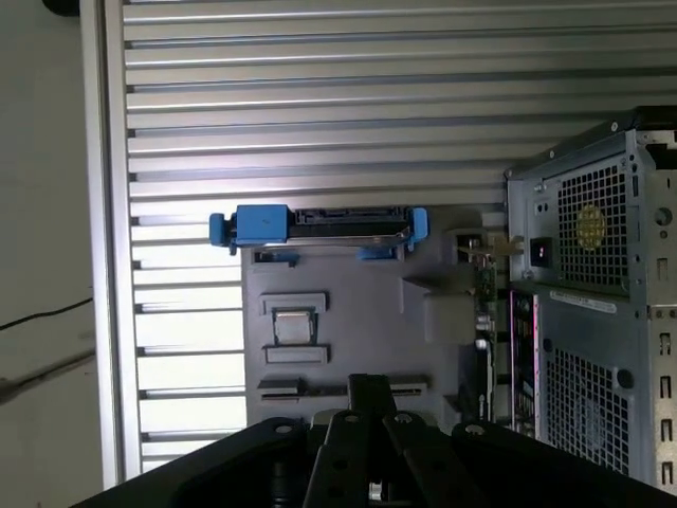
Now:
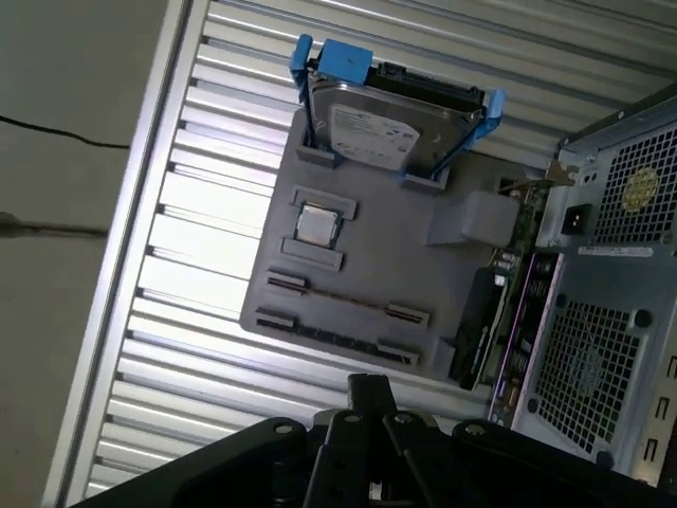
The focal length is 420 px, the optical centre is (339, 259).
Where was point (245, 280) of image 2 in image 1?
[242, 395]
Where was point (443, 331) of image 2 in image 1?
[445, 390]
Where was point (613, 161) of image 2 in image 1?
[558, 193]
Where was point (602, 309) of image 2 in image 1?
[586, 362]
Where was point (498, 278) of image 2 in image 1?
[480, 342]
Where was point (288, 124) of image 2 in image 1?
hidden
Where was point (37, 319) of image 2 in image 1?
[66, 428]
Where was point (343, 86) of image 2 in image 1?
[268, 244]
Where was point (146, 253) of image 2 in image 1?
[140, 397]
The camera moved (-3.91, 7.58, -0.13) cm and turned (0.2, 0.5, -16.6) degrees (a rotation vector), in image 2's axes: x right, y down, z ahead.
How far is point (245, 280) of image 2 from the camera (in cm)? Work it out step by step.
Same point in image 1: (242, 395)
Lens distortion: small
With the camera's turn undone = (242, 395) rotated by (-0.2, -0.5, 16.6) degrees = (203, 363)
Parallax in y = 363 − 280 = 83 px
Pixels from centre = 363 − 259 = 104 px
Depth = (focal length × move down − pixels from centre × move ahead) / parallax = (420 × 7.58 − 104 × (-0.13)) / 83 = (3183.6 − (-13.52)) / 83 = 3197.12 / 83 = 38.5 cm
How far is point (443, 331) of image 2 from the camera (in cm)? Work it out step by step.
Same point in image 1: (445, 390)
Lens distortion: small
With the camera's turn undone = (445, 390) rotated by (-0.2, -0.5, 16.6) degrees = (399, 416)
Parallax in y = 416 − 331 = 85 px
Pixels from centre = 416 − 259 = 157 px
Depth = (focal length × move down − pixels from centre × move ahead) / parallax = (420 × 7.58 − 157 × (-0.13)) / 85 = (3183.6 − (-20.41)) / 85 = 3204.01 / 85 = 37.7 cm
